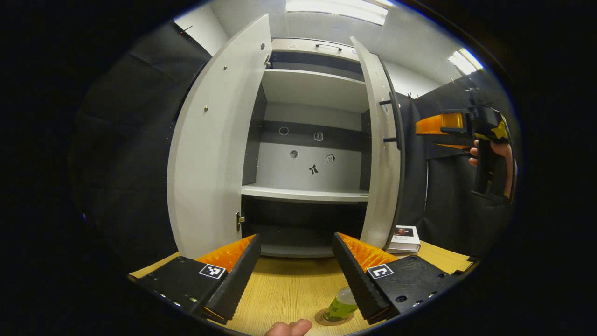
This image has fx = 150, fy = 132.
[request] Tell me: pixel (210, 172) or pixel (280, 204), which is nearer the camera?
[reply] pixel (210, 172)
[request] Does the camera see pixel (240, 159) at a greater distance than pixel (340, 184)?
[reply] no
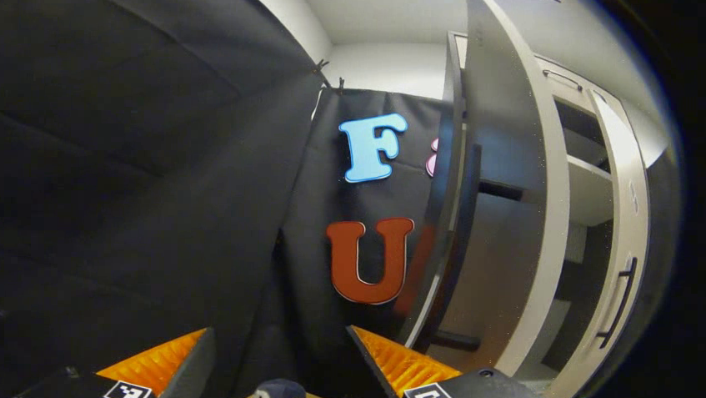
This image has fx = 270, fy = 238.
[request] Tell me: pixel (311, 138) or pixel (138, 237), which is nearer the camera?
[reply] pixel (138, 237)
[request] Does the camera see pixel (292, 20) at a greater distance than pixel (317, 53)?
[reply] no
